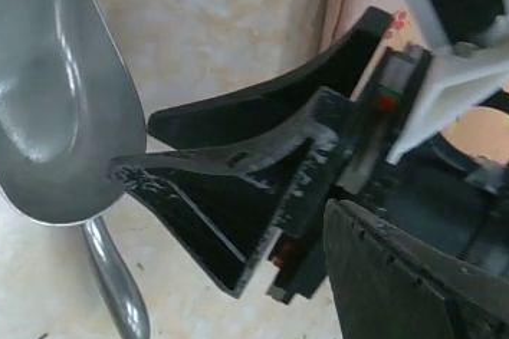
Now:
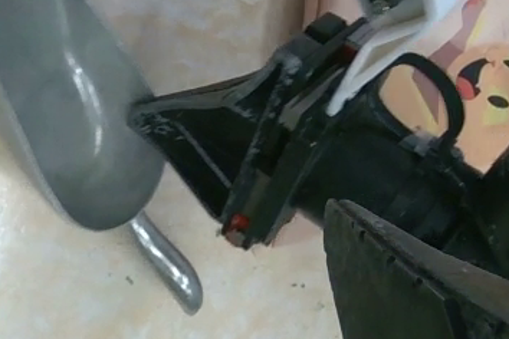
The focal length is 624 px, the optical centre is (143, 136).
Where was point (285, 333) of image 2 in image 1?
[292, 327]
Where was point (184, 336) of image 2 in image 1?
[192, 325]
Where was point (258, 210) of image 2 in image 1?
moved
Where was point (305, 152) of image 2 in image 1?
moved
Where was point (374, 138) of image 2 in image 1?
moved
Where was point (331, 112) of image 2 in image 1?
moved
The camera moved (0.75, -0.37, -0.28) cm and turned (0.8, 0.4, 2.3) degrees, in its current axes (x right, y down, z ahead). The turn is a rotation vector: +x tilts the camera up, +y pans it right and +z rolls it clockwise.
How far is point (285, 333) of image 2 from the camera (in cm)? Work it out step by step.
In image 1: (292, 327)
Lens distortion: small
Corrected for the turn = (292, 327) rotated by (-0.8, -0.4, -2.3) degrees = (296, 330)
Parallax in x = 296 - 285 = 11 px
Pixels from centre = 296 - 143 = 153 px
Depth = (focal length × move right - pixels from centre × move ahead) / parallax = (624 × 0.75 - 153 × (-0.28)) / 11 = (468 - (-42.84)) / 11 = 510.84 / 11 = 46.4 cm
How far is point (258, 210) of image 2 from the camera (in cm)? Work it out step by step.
In image 1: it moved, so can't triangulate
Estimated depth ≈ 27.2 cm
